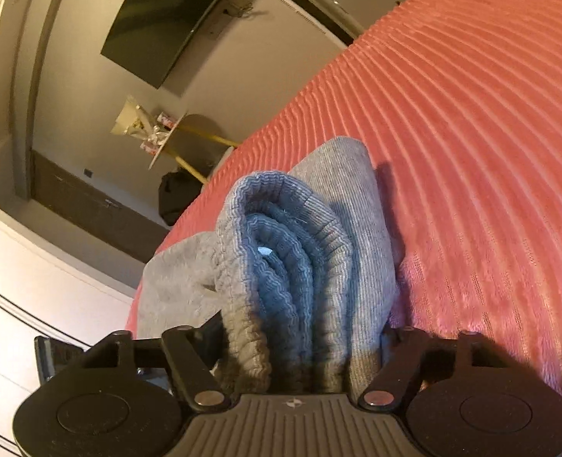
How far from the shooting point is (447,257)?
12.8cm

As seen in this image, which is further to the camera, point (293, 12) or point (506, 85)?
point (293, 12)

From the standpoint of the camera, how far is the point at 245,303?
97 mm

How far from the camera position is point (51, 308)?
123.3cm

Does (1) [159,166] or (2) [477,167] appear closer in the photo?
(2) [477,167]

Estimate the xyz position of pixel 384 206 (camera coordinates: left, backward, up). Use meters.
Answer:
(-0.068, -0.183, 0.015)

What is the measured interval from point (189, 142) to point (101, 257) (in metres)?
1.793

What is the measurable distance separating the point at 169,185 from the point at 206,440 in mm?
2157

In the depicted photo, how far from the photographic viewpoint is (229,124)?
6.312 feet

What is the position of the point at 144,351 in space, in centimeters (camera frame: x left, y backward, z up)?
(4.4, -7.7, -3.8)

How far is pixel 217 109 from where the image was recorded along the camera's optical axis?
72.53 inches

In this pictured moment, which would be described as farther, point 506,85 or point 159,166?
point 159,166

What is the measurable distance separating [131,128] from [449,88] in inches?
75.89

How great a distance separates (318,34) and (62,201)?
302.0 centimetres

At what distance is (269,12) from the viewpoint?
1.325m

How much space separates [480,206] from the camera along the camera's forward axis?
0.406 feet

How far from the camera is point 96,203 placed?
257.7cm

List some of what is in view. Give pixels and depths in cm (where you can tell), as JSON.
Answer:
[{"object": "small round table", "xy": [171, 140]}, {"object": "pink blanket", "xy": [483, 140], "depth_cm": 13.8}, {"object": "dark wall-mounted screen", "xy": [164, 32], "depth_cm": 131.6}, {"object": "dark bag", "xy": [177, 201], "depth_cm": 197.1}, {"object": "pants", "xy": [352, 232]}]
